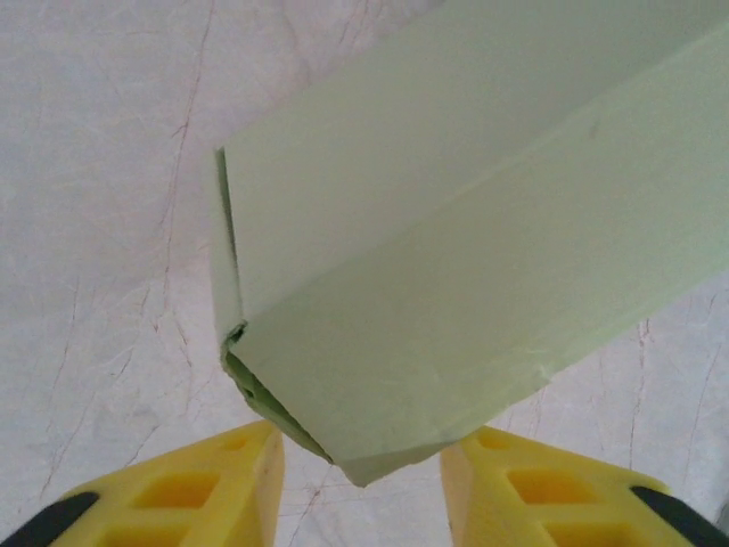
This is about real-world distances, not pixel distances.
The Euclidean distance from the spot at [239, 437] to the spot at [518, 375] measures 51 mm.
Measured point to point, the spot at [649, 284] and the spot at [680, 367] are 128 mm apart.
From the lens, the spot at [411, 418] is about 75 mm away.
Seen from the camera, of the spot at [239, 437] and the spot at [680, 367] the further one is the spot at [680, 367].
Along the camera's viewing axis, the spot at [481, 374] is 74 mm out.
